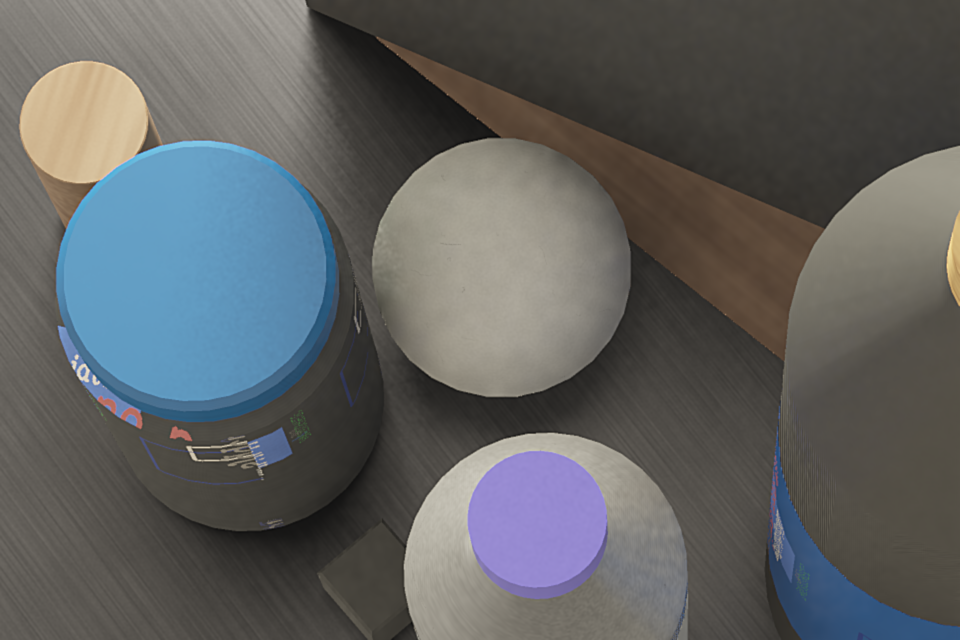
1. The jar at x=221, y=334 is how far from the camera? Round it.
about 96 cm
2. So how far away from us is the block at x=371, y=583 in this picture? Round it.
about 106 cm
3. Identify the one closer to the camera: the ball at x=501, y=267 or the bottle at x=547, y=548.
the bottle
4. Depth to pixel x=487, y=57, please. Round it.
about 109 cm
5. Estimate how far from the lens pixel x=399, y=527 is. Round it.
about 108 cm
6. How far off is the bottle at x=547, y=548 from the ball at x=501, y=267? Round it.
about 16 cm
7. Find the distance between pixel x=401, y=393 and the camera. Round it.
about 109 cm
